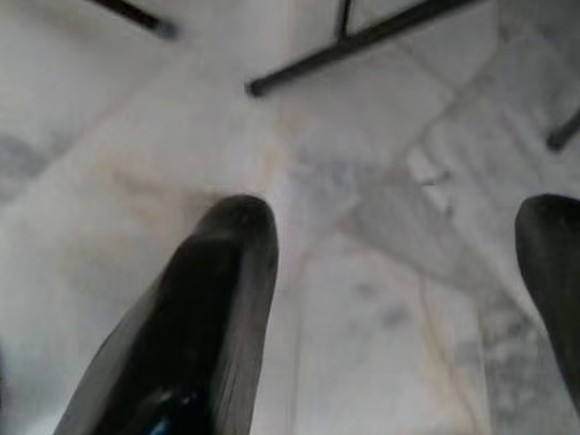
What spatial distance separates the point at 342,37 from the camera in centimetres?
55.0

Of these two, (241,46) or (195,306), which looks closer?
(195,306)

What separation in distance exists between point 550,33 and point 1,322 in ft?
2.795

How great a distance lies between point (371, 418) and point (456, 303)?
0.183 m

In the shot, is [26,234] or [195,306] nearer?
[195,306]

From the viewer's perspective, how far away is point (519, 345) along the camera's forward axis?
0.689 metres

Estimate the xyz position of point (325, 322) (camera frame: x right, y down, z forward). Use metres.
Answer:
(0.048, 0.134, 0.686)

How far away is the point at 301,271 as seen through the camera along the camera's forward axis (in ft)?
2.268

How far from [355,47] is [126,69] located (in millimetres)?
347

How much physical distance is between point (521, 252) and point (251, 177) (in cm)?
61.3

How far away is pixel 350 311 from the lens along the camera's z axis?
68.8cm

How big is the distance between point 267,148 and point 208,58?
151 millimetres

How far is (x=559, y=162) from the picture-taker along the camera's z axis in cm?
72.6

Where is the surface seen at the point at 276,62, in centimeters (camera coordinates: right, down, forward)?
(-1.8, -21.6, 72.1)

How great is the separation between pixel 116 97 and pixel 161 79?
0.063 metres

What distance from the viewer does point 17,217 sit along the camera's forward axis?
690 millimetres

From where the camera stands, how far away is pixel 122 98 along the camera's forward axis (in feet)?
2.329

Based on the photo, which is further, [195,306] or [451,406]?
[451,406]

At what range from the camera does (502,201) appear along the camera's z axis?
71.0cm

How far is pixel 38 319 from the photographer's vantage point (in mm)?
675

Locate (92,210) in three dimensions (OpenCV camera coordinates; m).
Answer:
(-0.251, -0.009, 0.692)
